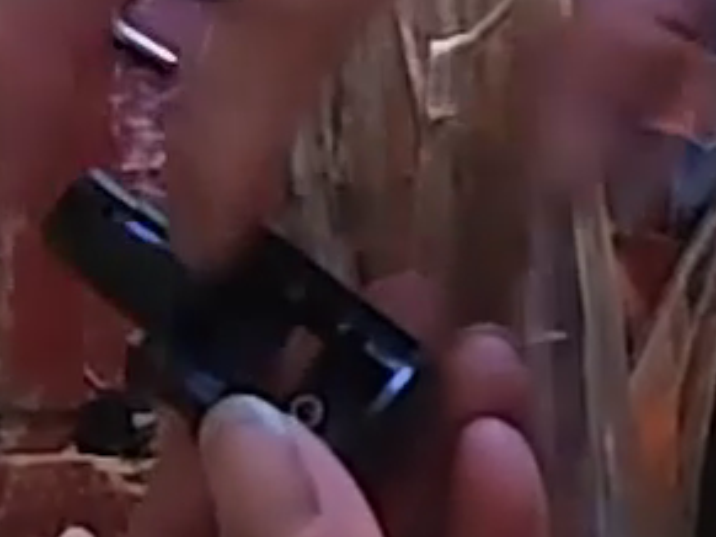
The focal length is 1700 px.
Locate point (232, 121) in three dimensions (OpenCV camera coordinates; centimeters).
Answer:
(-1.5, -1.7, 19.6)

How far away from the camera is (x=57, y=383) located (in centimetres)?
27.2

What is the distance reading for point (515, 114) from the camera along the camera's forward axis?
10.80 inches

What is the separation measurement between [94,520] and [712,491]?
12.0 cm

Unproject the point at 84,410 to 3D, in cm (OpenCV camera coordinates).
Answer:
(-4.4, 2.3, 27.2)

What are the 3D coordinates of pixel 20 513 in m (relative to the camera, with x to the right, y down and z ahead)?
(-0.053, 0.039, 0.267)

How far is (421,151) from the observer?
27.3 centimetres

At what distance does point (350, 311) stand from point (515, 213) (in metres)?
0.063

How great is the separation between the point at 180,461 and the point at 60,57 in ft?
0.198

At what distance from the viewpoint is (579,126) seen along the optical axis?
0.208m

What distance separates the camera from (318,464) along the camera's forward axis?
19.8 centimetres

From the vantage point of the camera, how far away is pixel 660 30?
0.686 ft

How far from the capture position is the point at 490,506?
21.5 cm

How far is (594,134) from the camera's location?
0.208 metres

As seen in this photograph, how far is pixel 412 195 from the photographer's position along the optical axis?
0.273 metres

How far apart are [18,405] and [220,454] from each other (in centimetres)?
8.1
